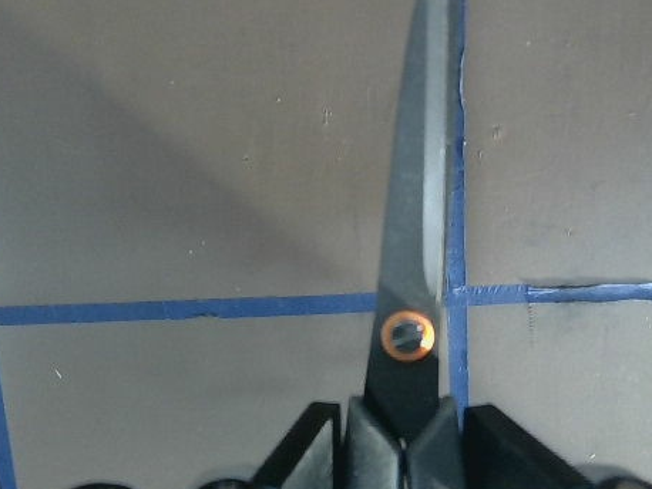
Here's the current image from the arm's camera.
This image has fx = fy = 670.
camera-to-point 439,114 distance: 0.14 meters
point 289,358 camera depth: 0.34 meters
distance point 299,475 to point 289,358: 0.22 meters
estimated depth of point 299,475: 0.11 meters
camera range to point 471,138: 0.32 meters
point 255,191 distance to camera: 0.32 meters
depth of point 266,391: 0.34 meters
